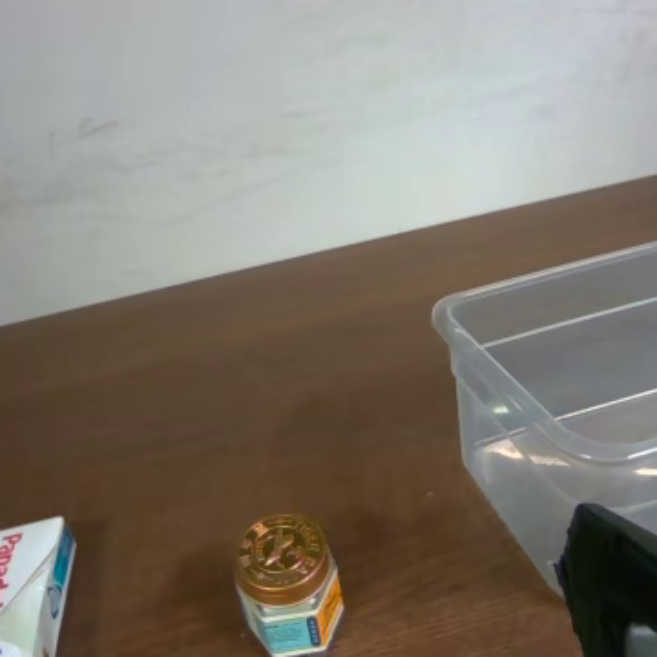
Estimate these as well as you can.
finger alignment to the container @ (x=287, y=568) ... 0 centimetres to the right, then 12 centimetres down
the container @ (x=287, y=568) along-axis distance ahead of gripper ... 10 centimetres
